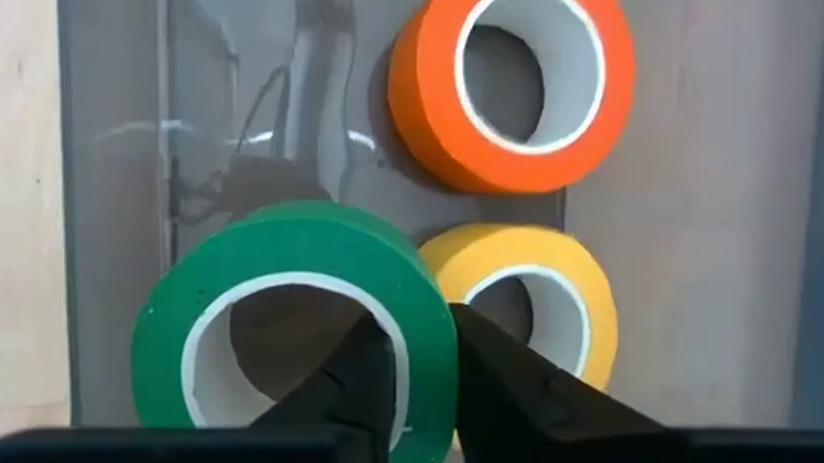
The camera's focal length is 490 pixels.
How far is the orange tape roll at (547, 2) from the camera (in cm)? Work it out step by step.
True span ≈ 6.5 cm
Edge pixels: (389, 78), (632, 78)
Span in pixels = 632 − 389 = 243 px
Distance = focal length × true span / span in pixels = 490 × 6.5 / 243 = 13.1 cm
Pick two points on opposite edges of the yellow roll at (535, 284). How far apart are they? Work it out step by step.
True span ≈ 5.6 cm
Edge pixels: (447, 231), (617, 333)
Span in pixels = √((617 − 447)² + (333 − 231)²) = 198 px
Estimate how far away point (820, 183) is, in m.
0.18
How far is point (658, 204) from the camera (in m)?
0.17
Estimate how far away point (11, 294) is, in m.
0.12
